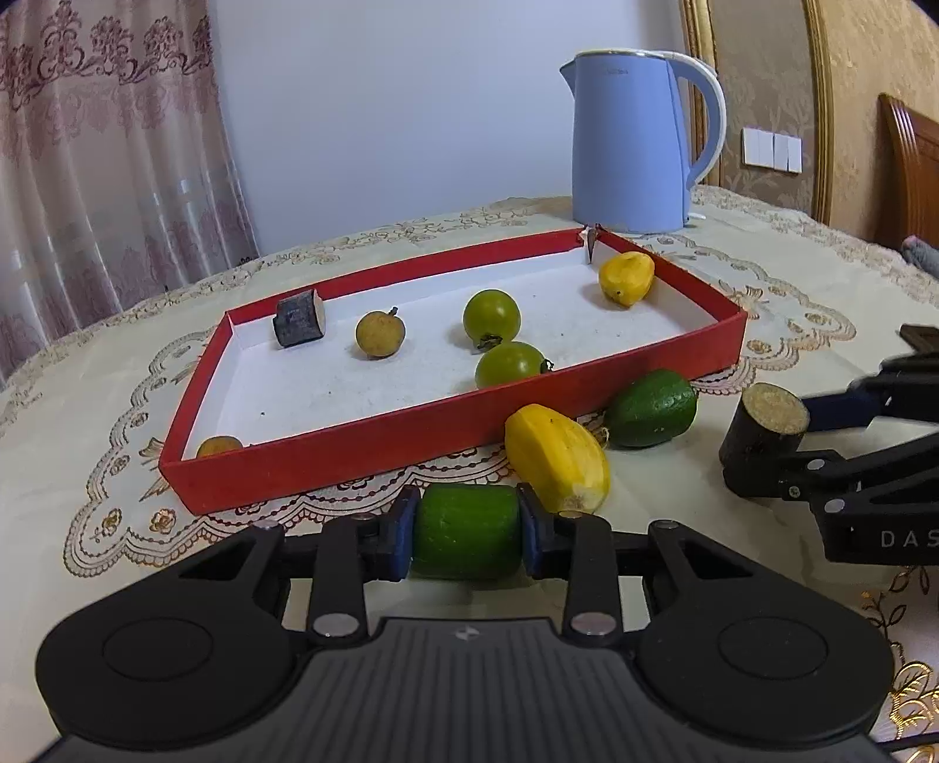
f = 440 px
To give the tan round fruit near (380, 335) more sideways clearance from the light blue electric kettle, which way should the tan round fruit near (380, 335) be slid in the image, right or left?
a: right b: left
b
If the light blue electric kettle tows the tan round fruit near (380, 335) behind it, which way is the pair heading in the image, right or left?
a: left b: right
b
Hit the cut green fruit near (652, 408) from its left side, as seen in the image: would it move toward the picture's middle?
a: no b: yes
a
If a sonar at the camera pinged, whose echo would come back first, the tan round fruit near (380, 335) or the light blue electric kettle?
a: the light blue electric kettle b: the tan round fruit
b
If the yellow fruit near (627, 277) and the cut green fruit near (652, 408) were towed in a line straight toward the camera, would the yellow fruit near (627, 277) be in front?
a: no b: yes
a
